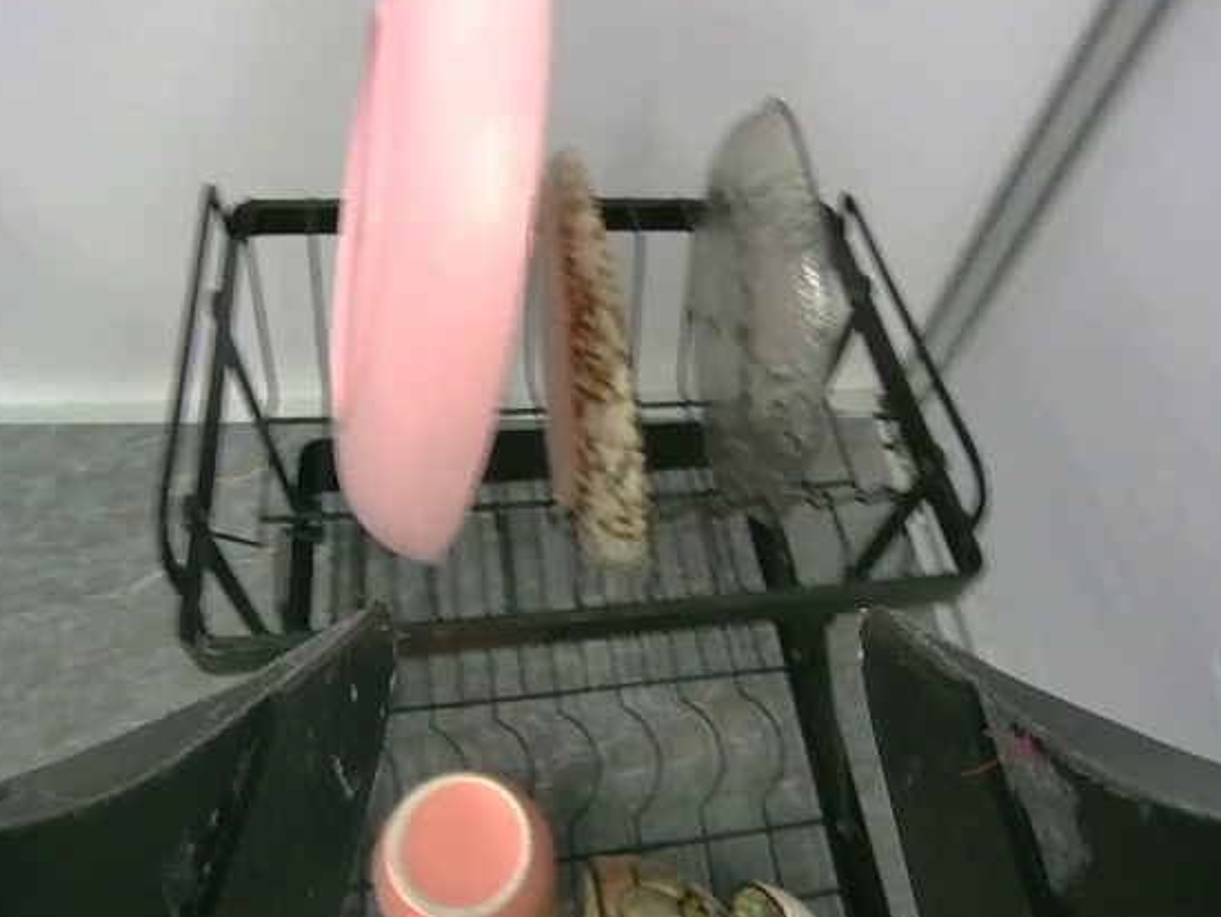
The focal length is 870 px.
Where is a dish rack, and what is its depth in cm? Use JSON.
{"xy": [653, 700], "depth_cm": 51.0}
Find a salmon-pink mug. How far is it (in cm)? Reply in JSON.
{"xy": [460, 871], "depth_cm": 34.2}
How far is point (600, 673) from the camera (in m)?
0.519
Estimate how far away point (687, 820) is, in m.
0.471
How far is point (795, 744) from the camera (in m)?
0.498
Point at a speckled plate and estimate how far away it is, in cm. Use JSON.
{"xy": [767, 327], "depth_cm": 27.1}
